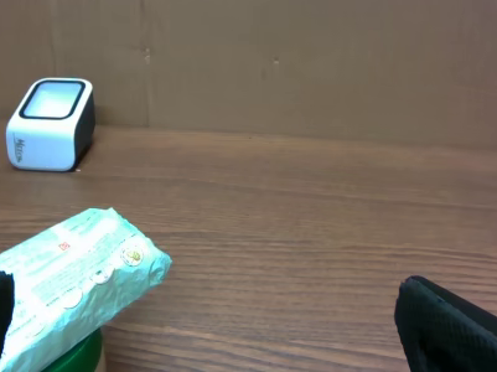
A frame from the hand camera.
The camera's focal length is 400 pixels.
Query: Going from the top of the image toward the bottom, which do you get to later: the teal packet @ (89, 264) or the green lid @ (83, 354)? Answer in JSON.
Result: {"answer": "the green lid"}
Query: Suppose a robot must pull the teal packet @ (89, 264), not push it, so it ends up further off-centre in the image. Which side of the teal packet @ (89, 264) should the gripper hold, right or left? Answer in JSON.
Result: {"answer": "left"}
